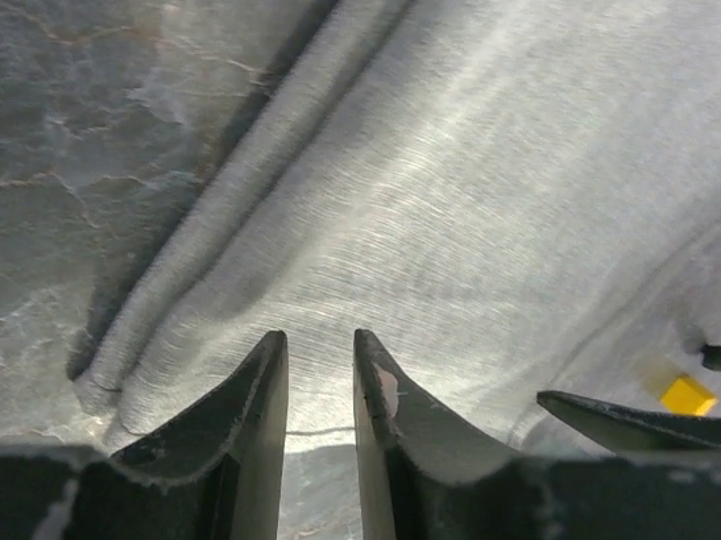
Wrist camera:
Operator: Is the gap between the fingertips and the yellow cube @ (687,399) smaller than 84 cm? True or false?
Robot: true
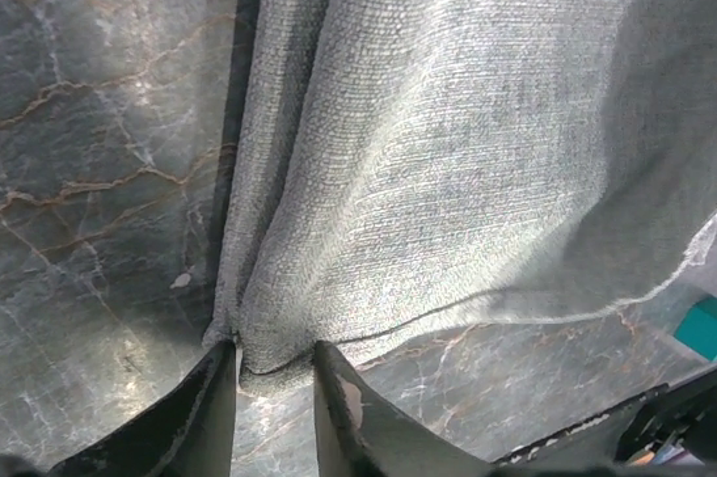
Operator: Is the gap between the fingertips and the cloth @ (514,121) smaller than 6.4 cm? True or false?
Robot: false
